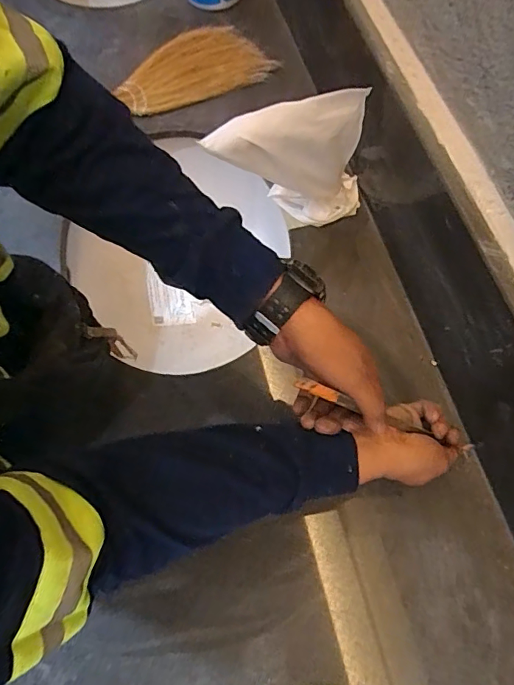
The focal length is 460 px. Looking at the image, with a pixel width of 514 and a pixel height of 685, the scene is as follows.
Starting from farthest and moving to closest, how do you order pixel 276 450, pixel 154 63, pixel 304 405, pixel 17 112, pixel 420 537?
pixel 154 63 → pixel 420 537 → pixel 304 405 → pixel 276 450 → pixel 17 112

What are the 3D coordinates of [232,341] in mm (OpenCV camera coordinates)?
(-41, -1, 802)

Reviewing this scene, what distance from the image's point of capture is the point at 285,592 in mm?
484

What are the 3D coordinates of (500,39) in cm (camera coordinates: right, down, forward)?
(20.4, -25.3, 36.7)

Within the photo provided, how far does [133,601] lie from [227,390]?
0.25m

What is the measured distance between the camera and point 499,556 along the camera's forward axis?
477 mm

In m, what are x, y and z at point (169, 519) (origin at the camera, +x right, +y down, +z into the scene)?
(-0.062, 0.127, 0.334)

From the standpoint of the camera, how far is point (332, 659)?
1.482ft

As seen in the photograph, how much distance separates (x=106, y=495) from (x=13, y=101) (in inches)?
10.37

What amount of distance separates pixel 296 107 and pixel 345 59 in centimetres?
28.2

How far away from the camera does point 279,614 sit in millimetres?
477

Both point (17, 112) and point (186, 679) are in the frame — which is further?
point (186, 679)

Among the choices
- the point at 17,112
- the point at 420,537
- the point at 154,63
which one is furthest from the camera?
the point at 154,63

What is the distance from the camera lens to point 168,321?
817 mm

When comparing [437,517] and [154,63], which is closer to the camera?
[437,517]

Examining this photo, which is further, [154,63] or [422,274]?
[154,63]

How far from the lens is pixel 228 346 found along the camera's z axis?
79.5cm

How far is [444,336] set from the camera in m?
0.54

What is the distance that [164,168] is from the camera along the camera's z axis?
13.74 inches

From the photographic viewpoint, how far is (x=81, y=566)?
0.28 metres

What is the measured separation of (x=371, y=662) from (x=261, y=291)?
0.39 meters

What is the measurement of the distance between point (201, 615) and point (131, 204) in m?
0.41

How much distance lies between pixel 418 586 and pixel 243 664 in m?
0.20
